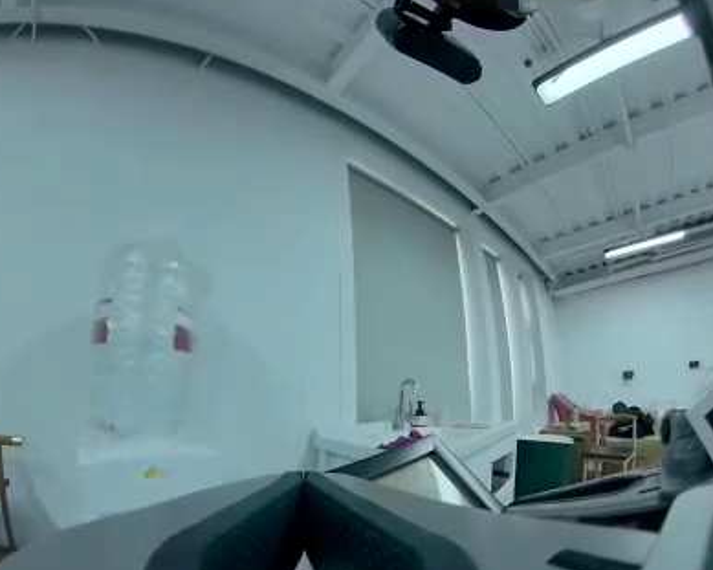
The distance between the lens and pixel (545, 301) is 12.9 ft.
Comparing pixel (109, 228) and pixel (437, 191), the more distant object is pixel (437, 191).
For pixel (356, 79) versus pixel (510, 248), closer to the camera is pixel (356, 79).
Along the camera's viewing axis, pixel (215, 363) is 2.8 ft out.
The depth at pixel (285, 427) is 3.1 ft.
